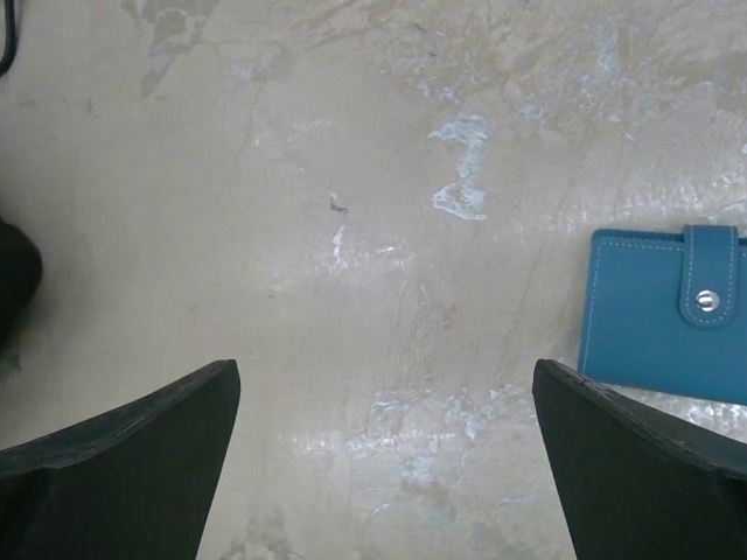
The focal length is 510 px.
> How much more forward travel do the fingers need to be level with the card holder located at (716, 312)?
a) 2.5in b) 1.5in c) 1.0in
a)
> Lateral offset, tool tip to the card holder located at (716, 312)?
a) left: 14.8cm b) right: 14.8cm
b)
